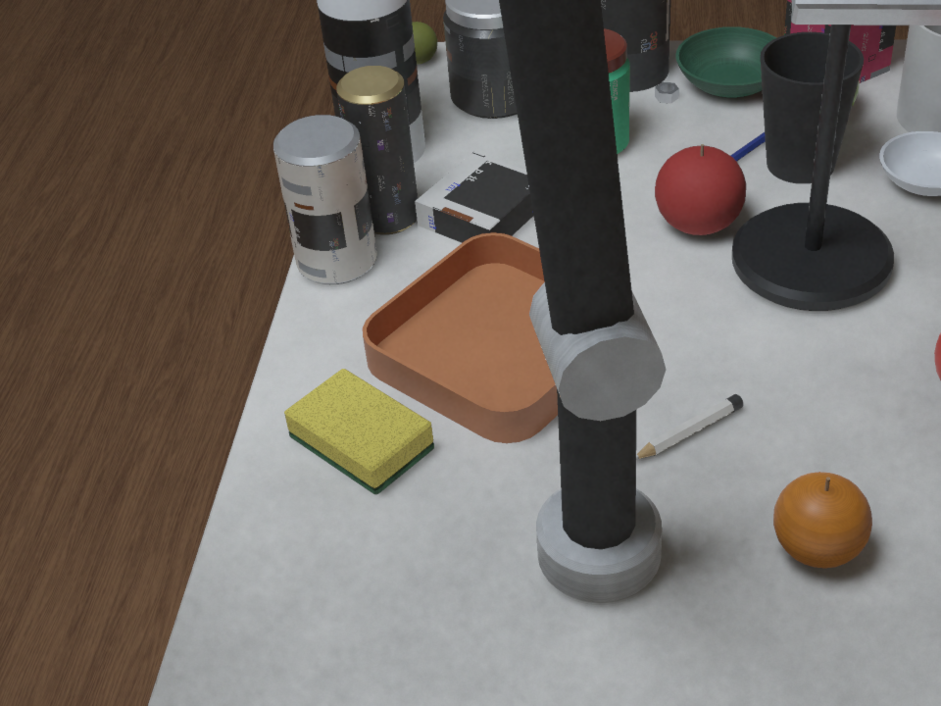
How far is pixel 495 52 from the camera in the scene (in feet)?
4.09

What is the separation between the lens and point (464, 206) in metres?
1.16

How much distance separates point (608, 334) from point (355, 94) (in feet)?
1.40

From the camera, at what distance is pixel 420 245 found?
1168mm

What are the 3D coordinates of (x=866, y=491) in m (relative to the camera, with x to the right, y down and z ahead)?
(0.261, 0.091, 0.939)

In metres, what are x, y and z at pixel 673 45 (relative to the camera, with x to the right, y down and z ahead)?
(0.196, -0.296, 1.372)

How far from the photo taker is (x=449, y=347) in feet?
3.50

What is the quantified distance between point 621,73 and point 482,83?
14.2cm

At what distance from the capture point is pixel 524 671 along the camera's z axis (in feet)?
2.80

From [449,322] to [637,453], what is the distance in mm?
200

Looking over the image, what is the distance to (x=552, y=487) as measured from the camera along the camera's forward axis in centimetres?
96.1

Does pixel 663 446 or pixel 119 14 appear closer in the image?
pixel 663 446

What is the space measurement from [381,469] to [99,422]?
117.6 centimetres

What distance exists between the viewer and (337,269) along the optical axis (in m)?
1.12

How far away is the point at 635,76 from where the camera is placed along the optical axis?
4.284 feet

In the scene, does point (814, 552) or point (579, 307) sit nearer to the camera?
point (579, 307)

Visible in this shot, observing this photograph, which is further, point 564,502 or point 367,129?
point 367,129
